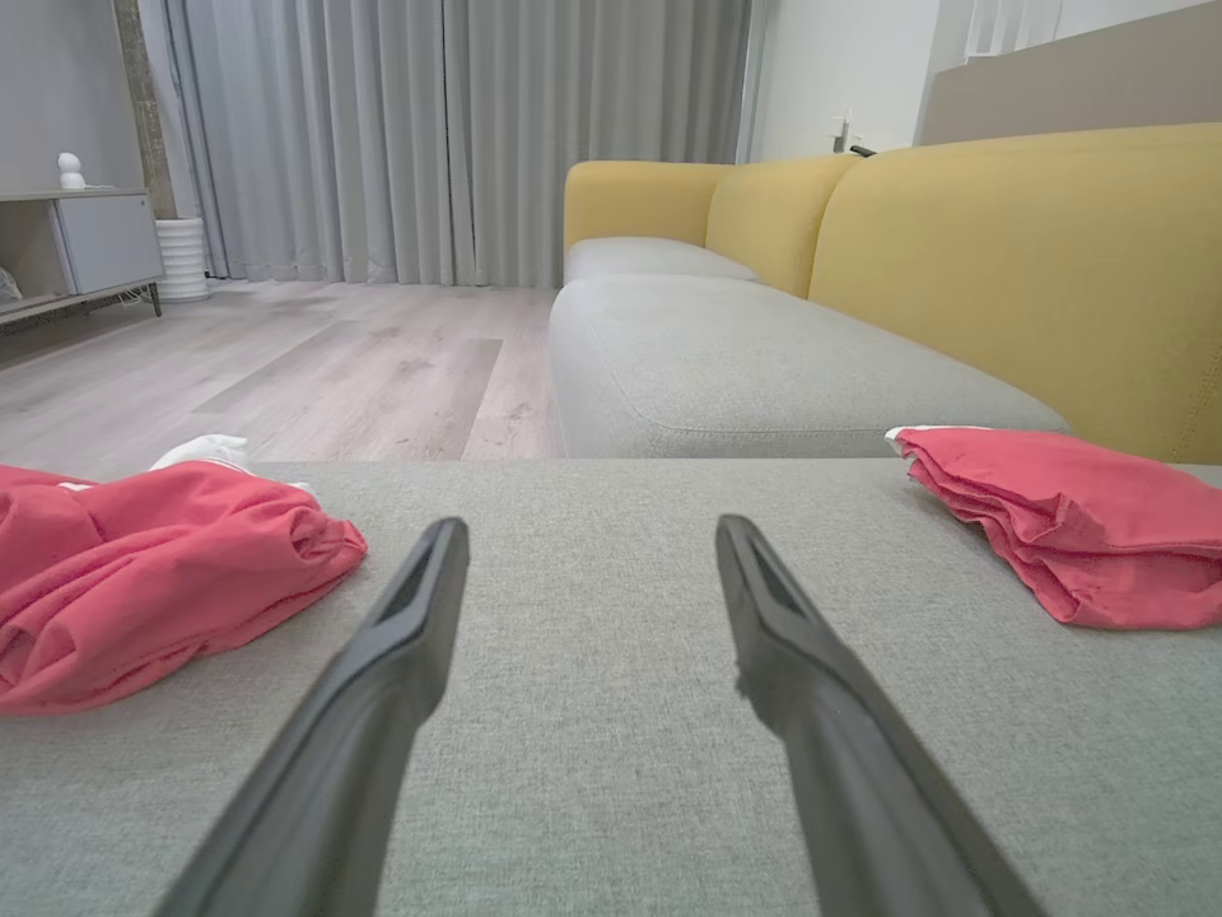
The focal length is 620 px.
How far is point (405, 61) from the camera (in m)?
3.11
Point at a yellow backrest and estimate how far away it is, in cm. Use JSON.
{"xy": [1151, 269], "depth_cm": 67.7}
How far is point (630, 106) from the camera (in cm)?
325.1
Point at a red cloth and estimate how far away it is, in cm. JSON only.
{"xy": [64, 587], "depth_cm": 21.2}
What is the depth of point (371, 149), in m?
3.27
